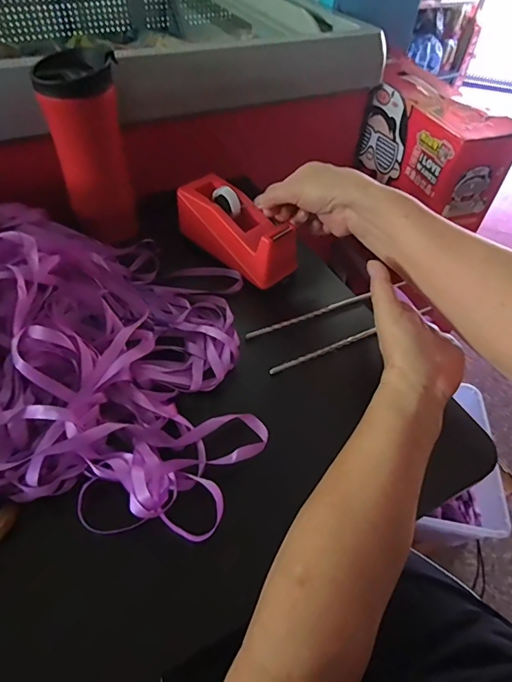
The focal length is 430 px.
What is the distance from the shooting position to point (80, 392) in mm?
342

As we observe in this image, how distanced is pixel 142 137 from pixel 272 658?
1.772ft

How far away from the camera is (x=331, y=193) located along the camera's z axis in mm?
397

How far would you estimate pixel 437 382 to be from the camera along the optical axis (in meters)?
0.341

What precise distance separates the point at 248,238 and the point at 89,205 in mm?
192

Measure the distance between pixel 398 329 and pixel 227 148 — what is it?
400 millimetres

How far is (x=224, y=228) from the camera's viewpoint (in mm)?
481

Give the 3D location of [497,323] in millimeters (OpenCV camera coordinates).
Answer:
(187, -14, 334)

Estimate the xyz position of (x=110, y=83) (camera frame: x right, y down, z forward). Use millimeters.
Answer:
(-146, -259, 433)

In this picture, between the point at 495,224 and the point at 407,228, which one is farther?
the point at 495,224

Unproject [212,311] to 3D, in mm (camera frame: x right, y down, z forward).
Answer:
(-45, -32, 454)

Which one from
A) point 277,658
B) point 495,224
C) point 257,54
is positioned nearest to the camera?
point 277,658

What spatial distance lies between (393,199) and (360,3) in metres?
0.557

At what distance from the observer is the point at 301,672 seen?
0.714 ft

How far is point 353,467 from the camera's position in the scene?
297 millimetres

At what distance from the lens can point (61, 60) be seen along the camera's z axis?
1.436ft

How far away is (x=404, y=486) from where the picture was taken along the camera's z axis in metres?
0.299

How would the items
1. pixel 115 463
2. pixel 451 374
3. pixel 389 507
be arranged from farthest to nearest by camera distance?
pixel 451 374 → pixel 115 463 → pixel 389 507

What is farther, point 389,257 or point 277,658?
point 389,257

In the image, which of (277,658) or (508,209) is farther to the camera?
(508,209)

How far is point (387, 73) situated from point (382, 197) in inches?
16.82

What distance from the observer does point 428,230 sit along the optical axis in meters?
0.362

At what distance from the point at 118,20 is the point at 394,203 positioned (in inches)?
47.39
